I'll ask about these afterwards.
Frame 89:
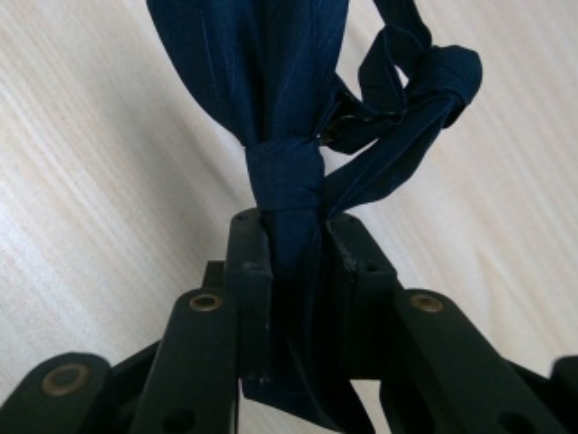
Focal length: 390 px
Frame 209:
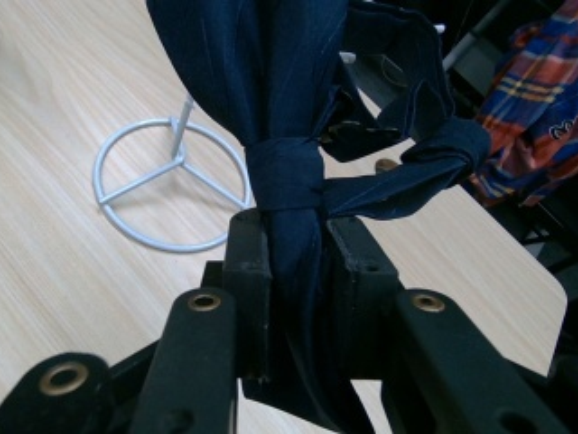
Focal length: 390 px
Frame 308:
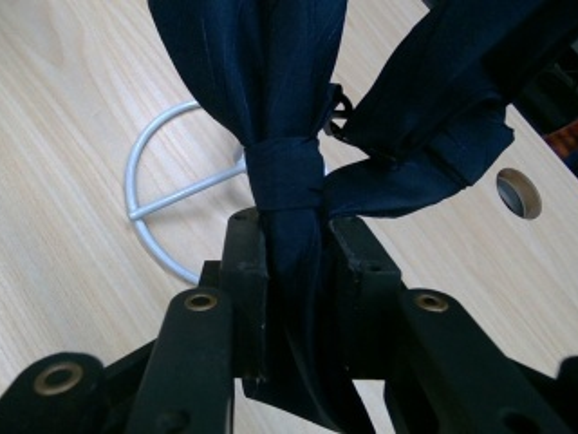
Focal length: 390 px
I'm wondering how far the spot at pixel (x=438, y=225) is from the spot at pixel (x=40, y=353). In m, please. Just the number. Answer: 0.27
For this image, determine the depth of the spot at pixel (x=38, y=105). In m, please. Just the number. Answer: 0.22
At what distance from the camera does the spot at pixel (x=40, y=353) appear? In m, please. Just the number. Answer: 0.18
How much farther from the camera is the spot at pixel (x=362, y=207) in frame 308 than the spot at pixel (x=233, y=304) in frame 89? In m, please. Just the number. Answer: 0.03
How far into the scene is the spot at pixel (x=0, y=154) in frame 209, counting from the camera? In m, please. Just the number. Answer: 0.28
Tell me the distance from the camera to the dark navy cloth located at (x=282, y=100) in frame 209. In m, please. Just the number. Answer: 0.08
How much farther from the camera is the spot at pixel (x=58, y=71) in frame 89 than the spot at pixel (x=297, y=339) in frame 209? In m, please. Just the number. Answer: 0.04
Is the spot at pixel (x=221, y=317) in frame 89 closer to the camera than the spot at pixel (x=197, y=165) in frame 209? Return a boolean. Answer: True
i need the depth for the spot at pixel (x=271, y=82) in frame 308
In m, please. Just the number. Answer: 0.08
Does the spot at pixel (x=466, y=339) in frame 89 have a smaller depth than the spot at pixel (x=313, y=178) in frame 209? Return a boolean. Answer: True
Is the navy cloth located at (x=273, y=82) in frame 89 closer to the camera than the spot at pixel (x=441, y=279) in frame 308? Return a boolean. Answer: True
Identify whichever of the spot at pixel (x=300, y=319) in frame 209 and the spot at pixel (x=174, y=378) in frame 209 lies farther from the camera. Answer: spot at pixel (x=300, y=319) in frame 209
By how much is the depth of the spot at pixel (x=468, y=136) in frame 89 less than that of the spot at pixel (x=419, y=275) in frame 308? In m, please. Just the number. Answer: 0.10
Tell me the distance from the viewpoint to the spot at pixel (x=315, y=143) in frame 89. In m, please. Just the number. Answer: 0.09
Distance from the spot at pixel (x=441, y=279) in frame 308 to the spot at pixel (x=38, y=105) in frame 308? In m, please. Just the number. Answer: 0.29
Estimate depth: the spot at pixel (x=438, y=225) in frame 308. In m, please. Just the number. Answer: 0.31
